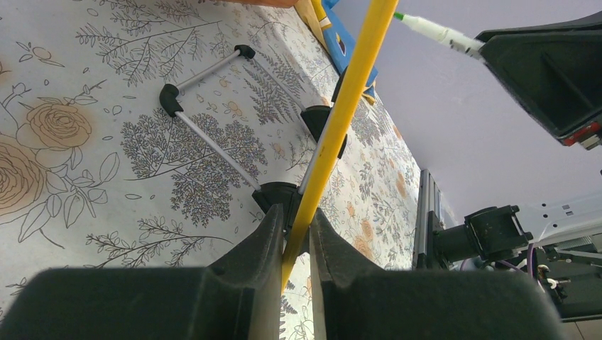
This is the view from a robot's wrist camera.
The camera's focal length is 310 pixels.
> If the end effector travels 8 centimeters straight along where it's pointed, does it stop short of the marker?
Yes.
> Say whether the arm needs to shift left or right to align with the marker.
Right.
